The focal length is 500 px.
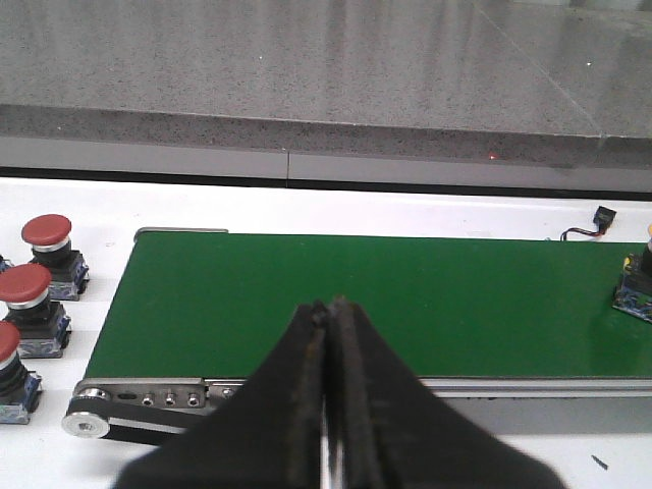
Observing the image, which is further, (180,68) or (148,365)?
(180,68)

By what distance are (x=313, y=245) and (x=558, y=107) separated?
422 mm

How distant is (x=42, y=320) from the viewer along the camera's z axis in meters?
0.389

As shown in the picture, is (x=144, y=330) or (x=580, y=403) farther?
(x=580, y=403)

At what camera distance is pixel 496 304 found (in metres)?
0.398

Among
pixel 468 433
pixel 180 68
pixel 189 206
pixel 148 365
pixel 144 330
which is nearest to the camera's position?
pixel 468 433

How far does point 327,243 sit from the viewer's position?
0.443 meters

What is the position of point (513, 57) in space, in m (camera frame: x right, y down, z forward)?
(0.302, -0.266, 0.813)

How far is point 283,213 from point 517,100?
13.74 inches

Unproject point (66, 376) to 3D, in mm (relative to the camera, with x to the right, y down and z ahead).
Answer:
(-206, 122, 398)

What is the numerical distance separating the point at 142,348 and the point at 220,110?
1.034ft

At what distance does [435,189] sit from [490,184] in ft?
0.237

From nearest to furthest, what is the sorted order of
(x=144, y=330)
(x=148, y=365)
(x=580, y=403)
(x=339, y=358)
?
(x=339, y=358) → (x=148, y=365) → (x=144, y=330) → (x=580, y=403)

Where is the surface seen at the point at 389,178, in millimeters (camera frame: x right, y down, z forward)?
(80, -55, 639)

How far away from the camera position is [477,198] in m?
0.645

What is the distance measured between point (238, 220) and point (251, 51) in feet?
0.961

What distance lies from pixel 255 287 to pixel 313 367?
1.028 feet

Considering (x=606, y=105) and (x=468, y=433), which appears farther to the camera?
(x=606, y=105)

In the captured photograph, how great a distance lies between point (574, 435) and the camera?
38.9 cm

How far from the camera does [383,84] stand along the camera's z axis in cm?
67.8

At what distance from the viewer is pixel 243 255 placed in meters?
0.424

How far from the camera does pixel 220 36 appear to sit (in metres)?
0.769

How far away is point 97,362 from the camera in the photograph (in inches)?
12.99
